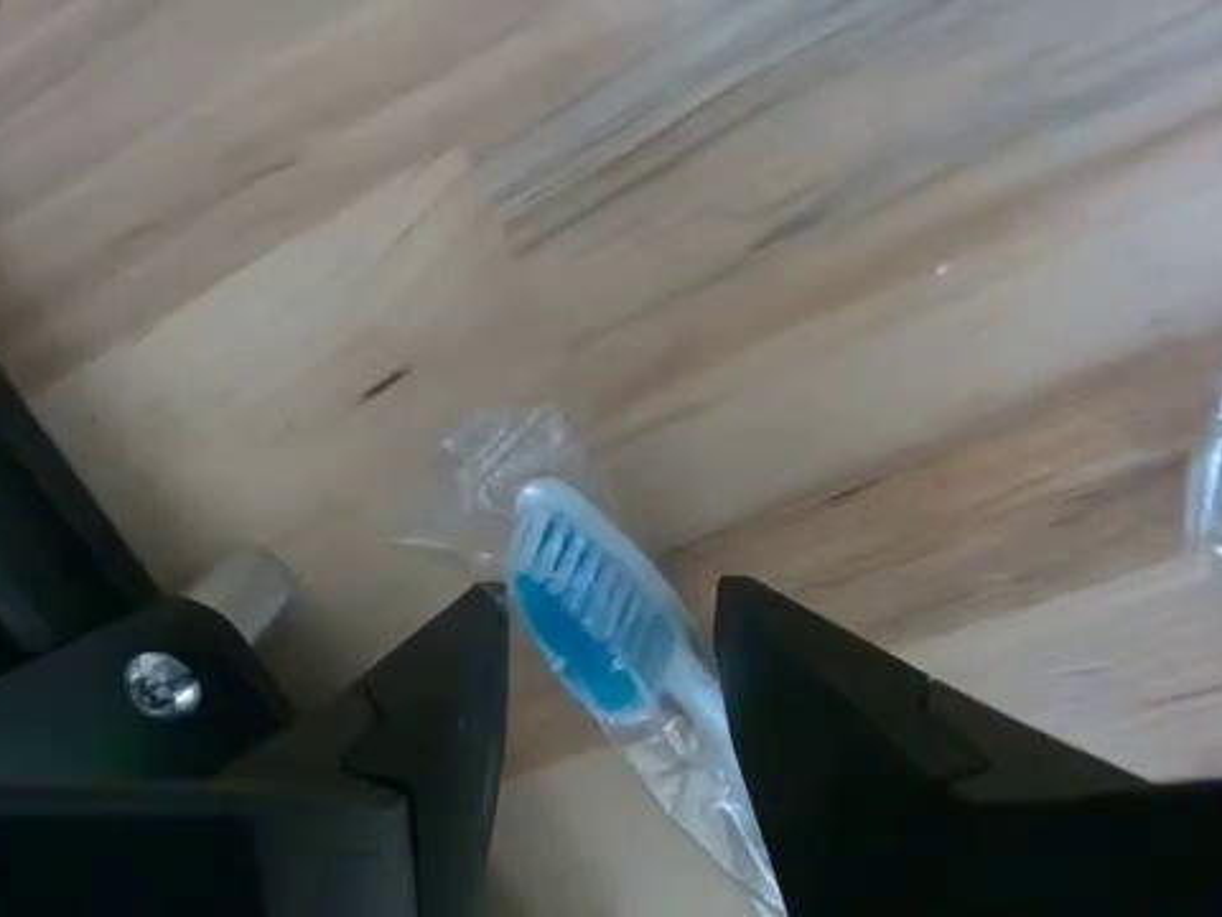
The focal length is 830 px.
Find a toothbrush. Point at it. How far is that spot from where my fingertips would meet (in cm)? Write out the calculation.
Where the fingertips would meet: pixel (621, 610), depth: about 11.0 cm
Toothbrush: pixel (599, 602), depth: about 10.5 cm
Forward = object depth - fingertip depth = 10.5 - 11.0 = -0.5 cm
Right of the fingertips: about -0.3 cm
Down from the fingertips: about -0.2 cm
Distance = sqrt(forward^2 + right^2 + down^2) = sqrt((-0.5)^2 + (-0.3)^2 + (-0.2)^2) = 0.6 cm
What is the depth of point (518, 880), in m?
0.14
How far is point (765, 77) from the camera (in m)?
0.09
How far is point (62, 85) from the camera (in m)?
0.10
